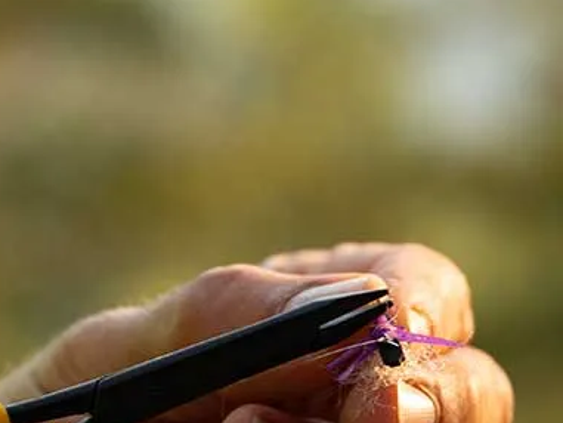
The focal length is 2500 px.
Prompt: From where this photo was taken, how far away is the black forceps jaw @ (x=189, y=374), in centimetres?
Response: 44.8cm

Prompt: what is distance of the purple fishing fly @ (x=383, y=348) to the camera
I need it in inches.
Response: 17.8in

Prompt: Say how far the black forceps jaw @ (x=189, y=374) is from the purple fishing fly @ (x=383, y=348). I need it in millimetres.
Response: 36mm

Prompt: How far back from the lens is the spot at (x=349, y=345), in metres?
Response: 0.457m

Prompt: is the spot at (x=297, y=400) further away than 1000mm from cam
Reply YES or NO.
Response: NO

